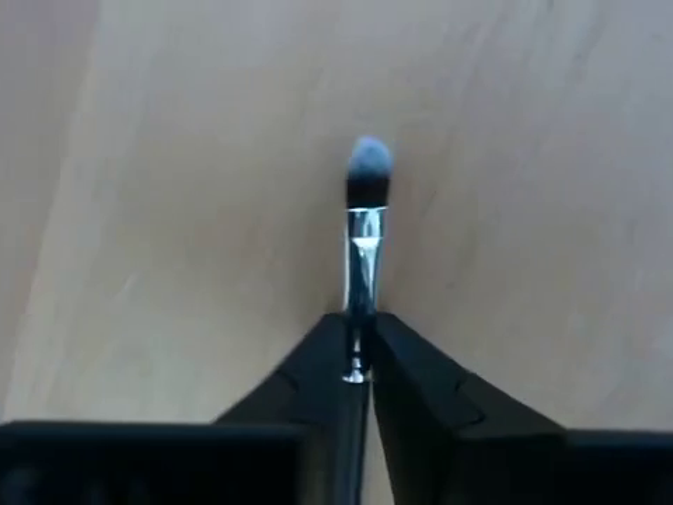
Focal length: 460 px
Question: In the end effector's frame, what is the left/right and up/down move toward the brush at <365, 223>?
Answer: 0.0 in to the right, 1.2 in up.

